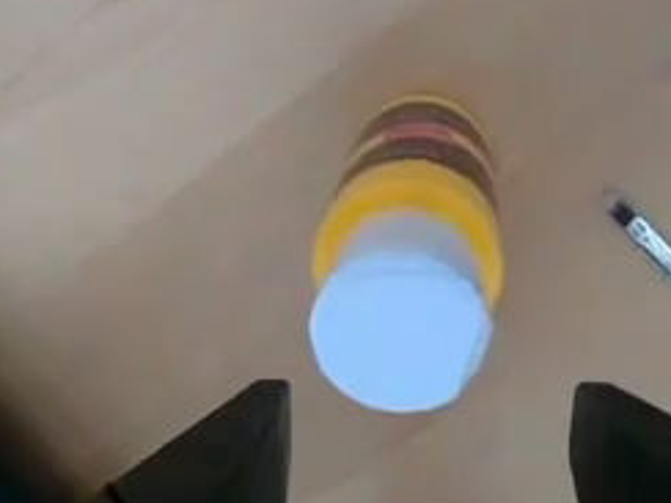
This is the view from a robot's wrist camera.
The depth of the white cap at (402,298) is 13.1 centimeters.
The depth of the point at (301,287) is 24.0 centimeters.
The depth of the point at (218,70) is 22.2 centimeters.
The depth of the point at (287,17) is 21.5 centimeters.
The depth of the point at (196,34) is 21.9 centimeters.
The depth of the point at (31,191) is 23.9 centimeters.
